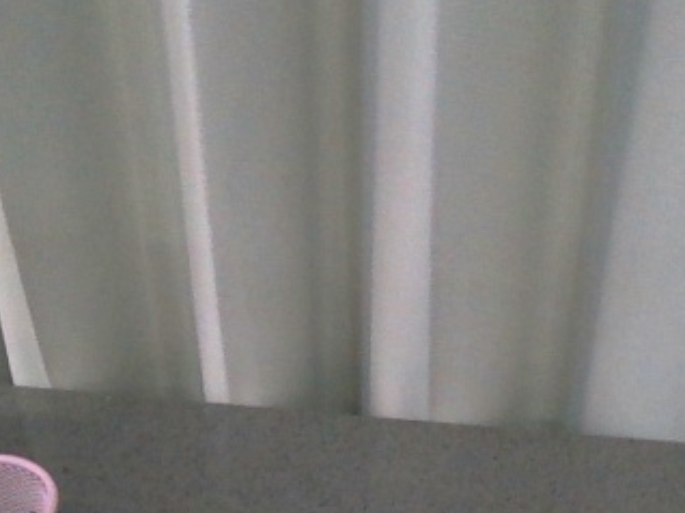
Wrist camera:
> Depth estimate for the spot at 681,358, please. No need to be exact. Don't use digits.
Fifty-nine centimetres.
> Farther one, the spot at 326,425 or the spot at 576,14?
The spot at 326,425.
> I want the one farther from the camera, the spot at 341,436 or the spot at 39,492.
The spot at 341,436.
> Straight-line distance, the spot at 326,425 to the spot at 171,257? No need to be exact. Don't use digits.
Eighteen centimetres.
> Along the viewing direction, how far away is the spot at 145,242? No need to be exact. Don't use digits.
Sixty-nine centimetres.
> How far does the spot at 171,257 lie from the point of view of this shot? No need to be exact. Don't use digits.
Sixty-eight centimetres.
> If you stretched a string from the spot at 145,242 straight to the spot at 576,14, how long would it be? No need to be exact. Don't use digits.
Thirty-six centimetres.
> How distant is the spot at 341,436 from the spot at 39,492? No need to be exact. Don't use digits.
Twenty-six centimetres.
